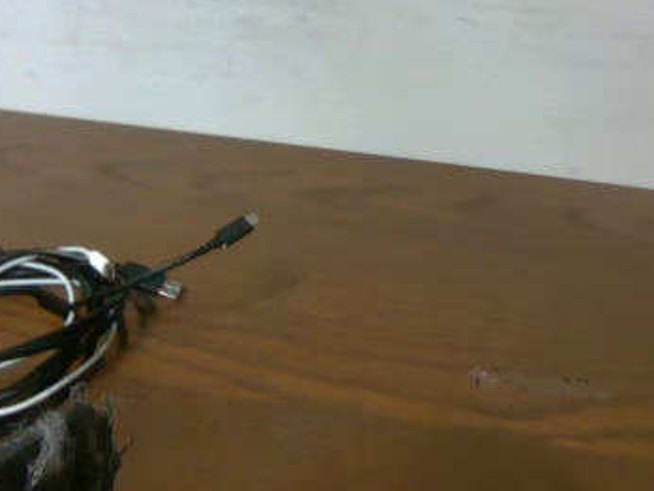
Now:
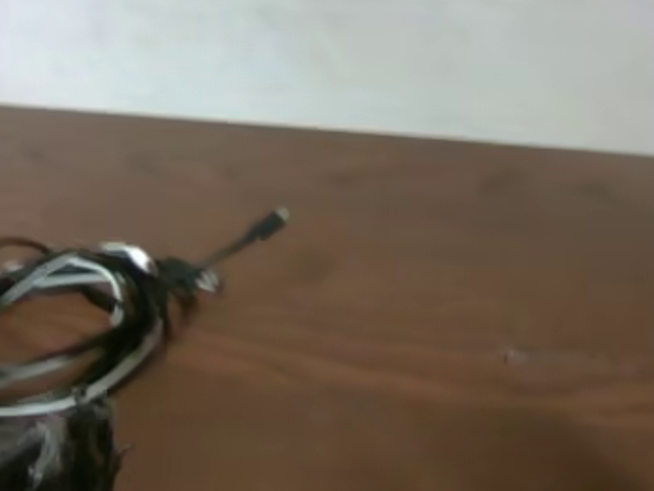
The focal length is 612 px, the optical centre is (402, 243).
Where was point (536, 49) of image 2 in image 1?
[516, 74]
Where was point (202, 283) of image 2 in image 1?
[162, 290]
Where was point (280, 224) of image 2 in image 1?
[248, 230]
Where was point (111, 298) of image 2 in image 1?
[64, 301]
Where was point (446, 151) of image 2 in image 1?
[422, 172]
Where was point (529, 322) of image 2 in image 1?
[501, 343]
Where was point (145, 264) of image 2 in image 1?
[103, 267]
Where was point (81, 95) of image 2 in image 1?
[51, 99]
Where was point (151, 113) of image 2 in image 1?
[122, 122]
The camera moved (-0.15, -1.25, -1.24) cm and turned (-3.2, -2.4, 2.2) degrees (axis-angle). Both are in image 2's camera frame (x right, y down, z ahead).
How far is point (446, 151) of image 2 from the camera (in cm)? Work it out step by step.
Match in image 1: (422, 172)
Lens distortion: small
Corrected for the turn = (422, 172) rotated by (3.2, 2.4, -2.2) degrees = (445, 136)
Disparity in y = 136 − 151 = -15 px
Pixels from centre = 136 − 243 = -107 px
Depth = (focal length × move down − pixels from centre × move ahead) / disparity = (612 × (-1.25) − (-107) × (-1.24)) / (-15) = (-765 − 132.68) / (-15) = -897.68 / (-15) = 59.8 cm
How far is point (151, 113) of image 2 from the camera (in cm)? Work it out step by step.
Match in image 1: (122, 122)
Lens distortion: small
Corrected for the turn = (122, 122) rotated by (3.2, 2.4, -2.2) degrees = (144, 99)
Disparity in y = 99 − 113 = -14 px
Pixels from centre = 99 − 243 = -144 px
Depth = (focal length × move down − pixels from centre × move ahead) / disparity = (612 × (-1.25) − (-144) × (-1.24)) / (-14) = (-765 − 178.56) / (-14) = -943.56 / (-14) = 67.4 cm
